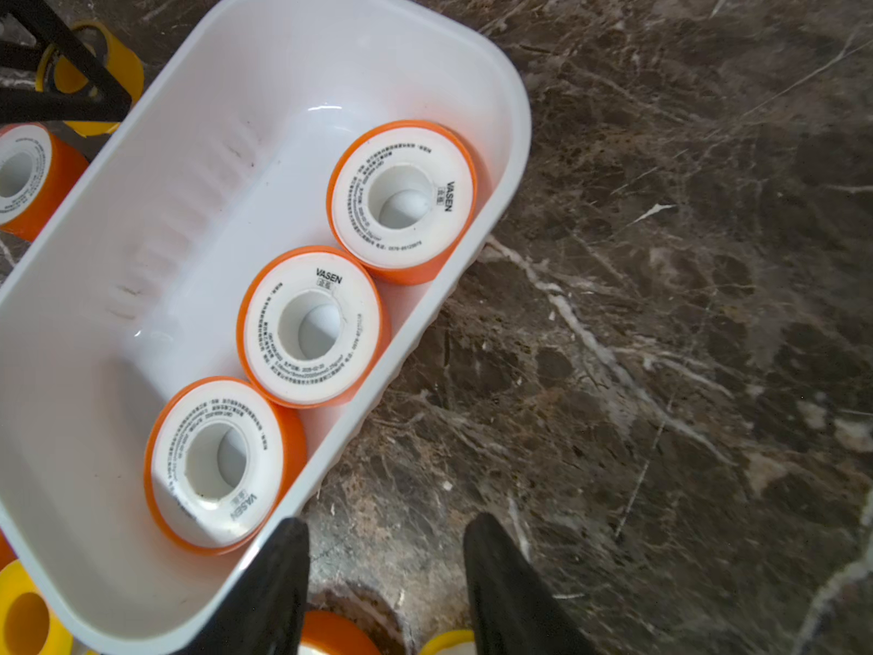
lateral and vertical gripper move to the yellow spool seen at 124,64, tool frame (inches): 5.9 to the left, then 4.7 up
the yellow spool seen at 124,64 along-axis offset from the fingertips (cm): 18.2
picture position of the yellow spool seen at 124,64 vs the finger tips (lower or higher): higher
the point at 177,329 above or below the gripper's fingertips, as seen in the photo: above
